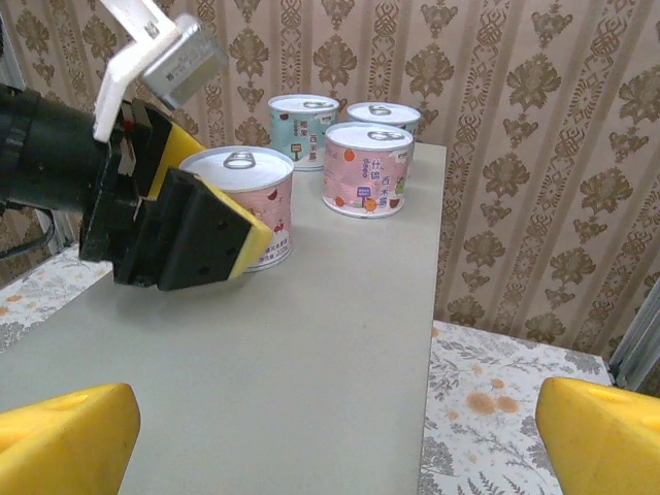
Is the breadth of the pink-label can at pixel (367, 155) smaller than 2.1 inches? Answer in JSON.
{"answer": false}

